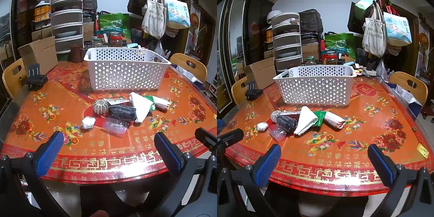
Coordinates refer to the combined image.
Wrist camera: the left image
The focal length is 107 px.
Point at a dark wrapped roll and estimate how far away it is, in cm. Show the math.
Position in the image: (121, 112)
Opposite edges: (108, 110), (136, 115)
Size in pixels = √((136 - 108)² + (115 - 110)²) = 28 px
Physical size ≈ 6.9 cm
Depth = focal length · physical size / size in pixels = 107 · 6.9 / 28 = 26.4 cm
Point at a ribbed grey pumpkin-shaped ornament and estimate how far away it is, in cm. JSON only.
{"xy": [100, 108], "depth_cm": 28.0}
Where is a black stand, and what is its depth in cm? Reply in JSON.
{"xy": [36, 77], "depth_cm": 38.5}
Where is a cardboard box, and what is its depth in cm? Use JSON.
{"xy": [39, 54], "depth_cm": 42.1}
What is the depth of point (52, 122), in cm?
27.2
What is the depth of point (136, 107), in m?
0.282
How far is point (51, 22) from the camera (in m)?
0.514
